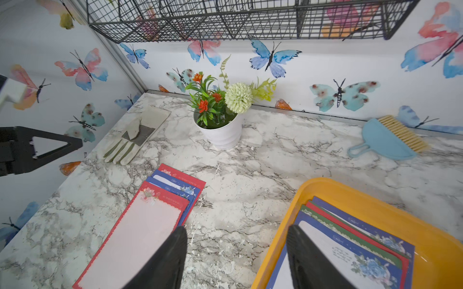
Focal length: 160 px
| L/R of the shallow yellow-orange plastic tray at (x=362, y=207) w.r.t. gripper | Right. |
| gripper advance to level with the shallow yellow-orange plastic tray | 6.3 inches. |
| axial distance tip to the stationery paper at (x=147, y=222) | 8.6 inches. |
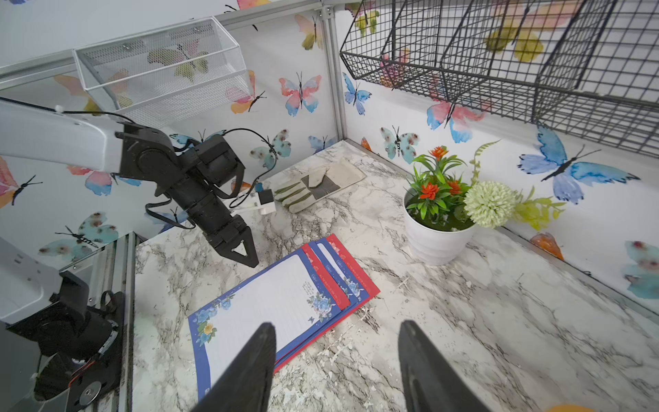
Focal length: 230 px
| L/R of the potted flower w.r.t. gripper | Right. |
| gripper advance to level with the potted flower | 10.5 inches. |
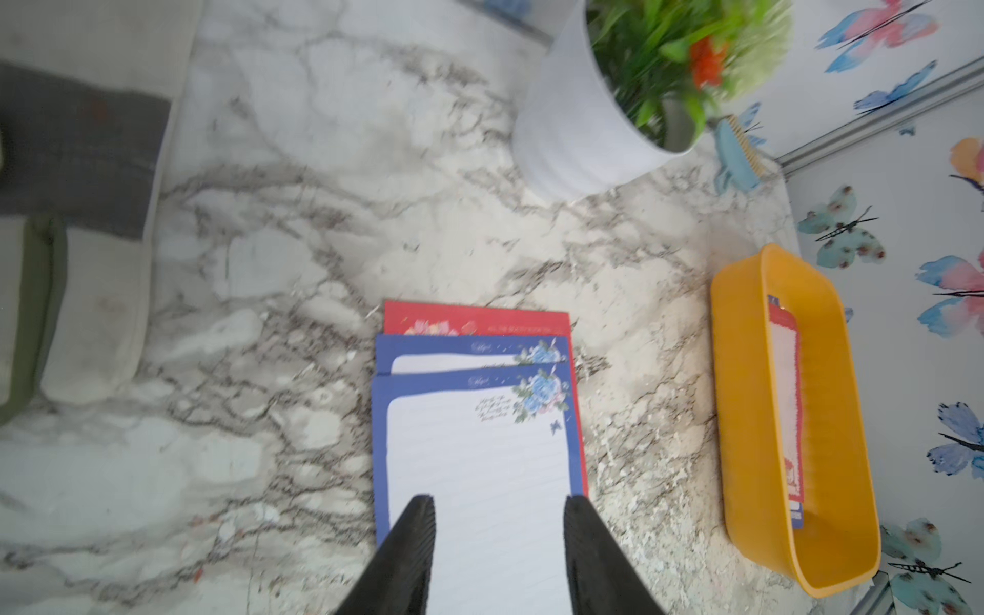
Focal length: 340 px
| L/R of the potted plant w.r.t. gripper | Right. |
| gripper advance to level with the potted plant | 7.2 inches. |
